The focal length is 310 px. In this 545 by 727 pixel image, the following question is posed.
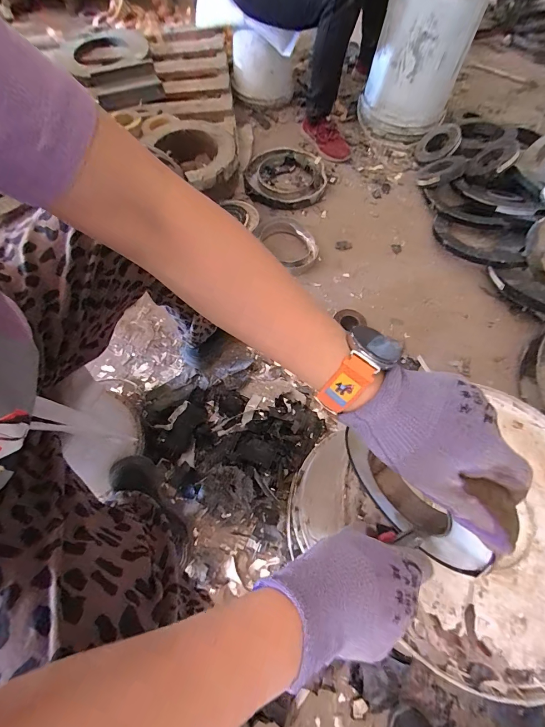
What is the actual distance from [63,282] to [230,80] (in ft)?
3.866

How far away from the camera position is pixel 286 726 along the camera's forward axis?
1.734 ft

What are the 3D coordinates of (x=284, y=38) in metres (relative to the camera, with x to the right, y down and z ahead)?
(0.035, -0.961, 0.924)

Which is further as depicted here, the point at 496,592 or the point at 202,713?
the point at 496,592

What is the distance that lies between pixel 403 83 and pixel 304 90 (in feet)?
1.281

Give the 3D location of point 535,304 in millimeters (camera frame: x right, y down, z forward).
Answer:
(676, -152, 804)

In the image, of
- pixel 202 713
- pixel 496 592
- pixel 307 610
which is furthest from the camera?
pixel 496 592

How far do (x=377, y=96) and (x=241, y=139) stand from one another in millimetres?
517

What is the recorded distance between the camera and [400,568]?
22.8cm

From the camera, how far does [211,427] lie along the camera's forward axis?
73.7 cm

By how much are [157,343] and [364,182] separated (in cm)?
90.2

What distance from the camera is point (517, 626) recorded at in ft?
0.944

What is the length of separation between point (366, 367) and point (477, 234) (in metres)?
1.020

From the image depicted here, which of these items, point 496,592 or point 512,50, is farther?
point 512,50

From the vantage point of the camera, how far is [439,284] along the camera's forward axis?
93.8 centimetres

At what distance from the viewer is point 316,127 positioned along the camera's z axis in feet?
3.586

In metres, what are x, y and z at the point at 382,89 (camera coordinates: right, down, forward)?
(0.382, -0.954, 1.087)

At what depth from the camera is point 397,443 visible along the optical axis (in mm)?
211

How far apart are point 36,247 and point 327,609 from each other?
0.505 m

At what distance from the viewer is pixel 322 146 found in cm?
113.6

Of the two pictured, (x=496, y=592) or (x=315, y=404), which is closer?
(x=496, y=592)

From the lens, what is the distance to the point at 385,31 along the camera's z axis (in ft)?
3.243

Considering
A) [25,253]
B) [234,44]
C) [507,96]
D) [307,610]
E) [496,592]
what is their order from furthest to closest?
[507,96], [234,44], [25,253], [496,592], [307,610]
